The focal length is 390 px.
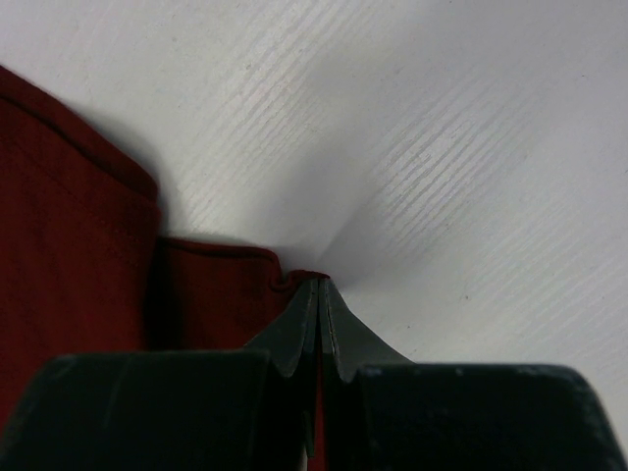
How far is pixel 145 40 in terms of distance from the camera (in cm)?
12.1

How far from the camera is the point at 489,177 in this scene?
0.13 meters

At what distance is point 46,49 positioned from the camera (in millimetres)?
123

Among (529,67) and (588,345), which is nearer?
(529,67)

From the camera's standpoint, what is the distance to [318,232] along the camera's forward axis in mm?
143

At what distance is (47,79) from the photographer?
126mm

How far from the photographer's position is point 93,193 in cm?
13.5

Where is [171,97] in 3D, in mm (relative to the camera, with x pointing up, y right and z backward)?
(48, -50, -127)

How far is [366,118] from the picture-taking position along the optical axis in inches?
5.00

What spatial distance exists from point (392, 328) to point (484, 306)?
0.04 metres

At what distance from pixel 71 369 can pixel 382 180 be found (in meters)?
0.12

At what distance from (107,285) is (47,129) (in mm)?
58

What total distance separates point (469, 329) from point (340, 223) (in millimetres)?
70

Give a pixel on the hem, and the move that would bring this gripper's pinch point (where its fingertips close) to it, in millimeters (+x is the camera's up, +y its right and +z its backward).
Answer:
[226,294], offset (-3, -36, -1)

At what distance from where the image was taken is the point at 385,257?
0.15 meters

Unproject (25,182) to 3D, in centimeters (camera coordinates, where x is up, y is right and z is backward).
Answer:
(2.1, -10.5, -13.5)

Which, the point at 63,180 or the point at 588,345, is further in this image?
the point at 588,345
